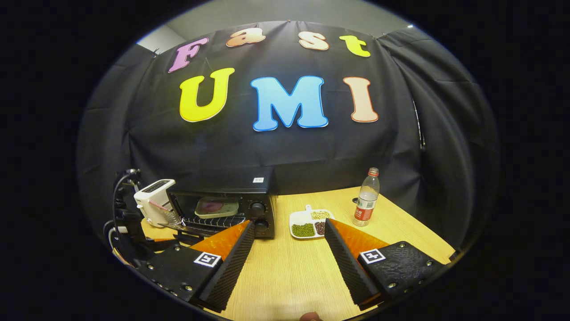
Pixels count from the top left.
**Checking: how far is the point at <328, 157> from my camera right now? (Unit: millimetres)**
600

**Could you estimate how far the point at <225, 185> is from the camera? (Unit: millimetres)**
372

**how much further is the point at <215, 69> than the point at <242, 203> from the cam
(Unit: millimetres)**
144

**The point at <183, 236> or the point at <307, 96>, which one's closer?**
point at <183, 236>

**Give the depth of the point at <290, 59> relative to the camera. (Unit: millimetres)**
499

